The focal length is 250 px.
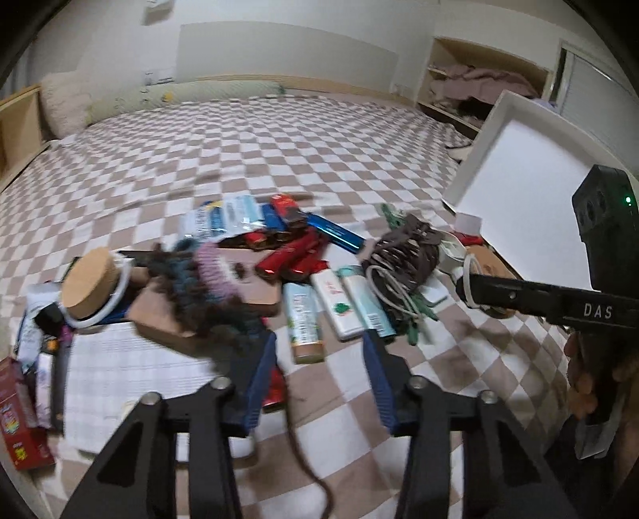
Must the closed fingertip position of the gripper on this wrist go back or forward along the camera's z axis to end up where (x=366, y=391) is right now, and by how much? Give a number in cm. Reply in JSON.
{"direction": "forward", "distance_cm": 2.7}

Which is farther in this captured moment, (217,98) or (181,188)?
(217,98)

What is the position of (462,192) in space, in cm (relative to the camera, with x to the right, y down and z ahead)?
(26.9, -15.0, 37.7)

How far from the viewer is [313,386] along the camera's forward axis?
0.156 metres

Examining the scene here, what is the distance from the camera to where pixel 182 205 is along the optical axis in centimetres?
27.7

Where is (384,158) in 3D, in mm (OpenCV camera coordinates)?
(154, -262, 496)

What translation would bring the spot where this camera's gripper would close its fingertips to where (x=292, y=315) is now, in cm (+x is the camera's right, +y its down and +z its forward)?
(-1.9, -0.3, 5.8)

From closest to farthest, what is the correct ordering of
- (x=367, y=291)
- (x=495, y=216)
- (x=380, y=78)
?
(x=367, y=291) → (x=495, y=216) → (x=380, y=78)

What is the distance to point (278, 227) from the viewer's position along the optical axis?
24.0cm

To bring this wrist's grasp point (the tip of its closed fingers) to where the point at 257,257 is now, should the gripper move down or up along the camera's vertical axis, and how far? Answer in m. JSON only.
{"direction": "up", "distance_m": 0.049}

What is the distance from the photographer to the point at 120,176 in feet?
1.041

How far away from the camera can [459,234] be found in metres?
0.306

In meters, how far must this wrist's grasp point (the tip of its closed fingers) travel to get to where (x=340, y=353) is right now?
0.057

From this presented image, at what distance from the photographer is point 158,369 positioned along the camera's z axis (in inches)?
4.97

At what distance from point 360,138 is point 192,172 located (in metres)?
0.441

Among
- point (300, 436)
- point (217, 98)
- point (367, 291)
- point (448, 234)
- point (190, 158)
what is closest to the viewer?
point (300, 436)

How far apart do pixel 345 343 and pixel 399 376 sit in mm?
106

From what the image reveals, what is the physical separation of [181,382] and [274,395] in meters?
0.059

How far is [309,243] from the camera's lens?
9.10 inches

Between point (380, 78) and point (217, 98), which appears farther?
point (380, 78)

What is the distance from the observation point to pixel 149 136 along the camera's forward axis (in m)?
0.453

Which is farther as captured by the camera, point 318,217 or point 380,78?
point 380,78

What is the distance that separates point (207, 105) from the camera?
2.219 feet

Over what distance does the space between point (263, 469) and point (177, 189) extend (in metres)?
0.349

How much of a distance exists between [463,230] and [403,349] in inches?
9.14

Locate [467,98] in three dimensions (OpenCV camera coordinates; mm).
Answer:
(795, -925, 855)

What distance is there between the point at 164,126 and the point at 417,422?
2.628 feet
